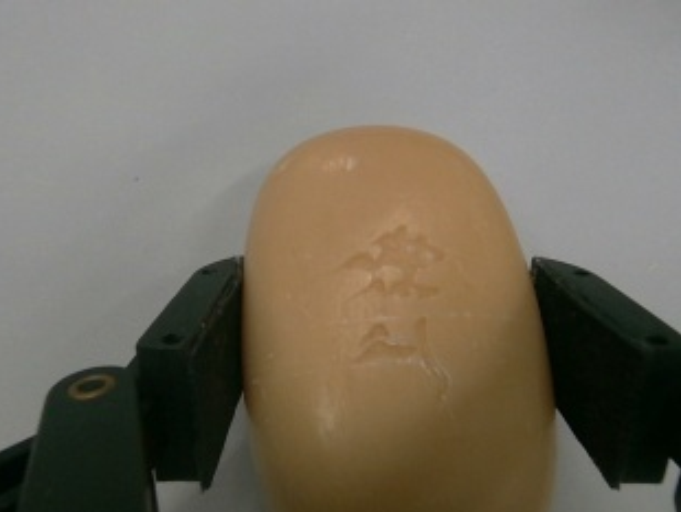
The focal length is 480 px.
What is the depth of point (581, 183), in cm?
13.0
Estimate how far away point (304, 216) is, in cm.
8.7
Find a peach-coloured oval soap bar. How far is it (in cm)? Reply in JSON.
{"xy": [398, 383], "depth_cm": 7.3}
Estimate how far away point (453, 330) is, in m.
0.077
